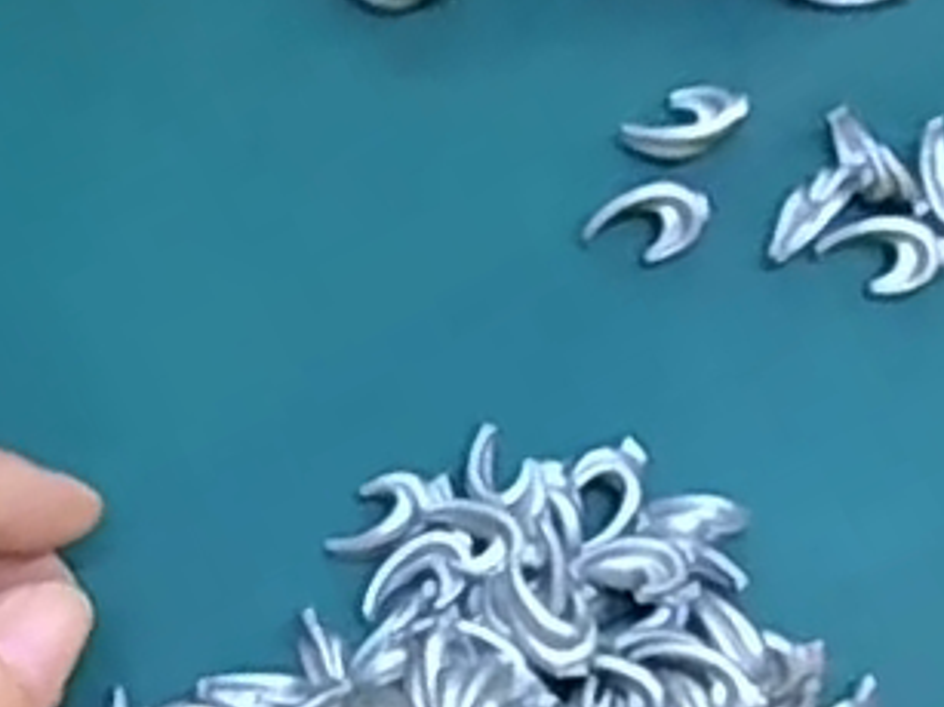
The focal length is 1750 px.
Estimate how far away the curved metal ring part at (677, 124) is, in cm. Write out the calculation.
Endpoints: (639, 157), (733, 92)
Real span ≈ 1.9 cm
Span in pixels = √((733 - 639)² + (157 - 92)²) = 114 px
Distance = focal length × real span / span in pixels = 1750 × 1.9 / 114 = 29.2 cm
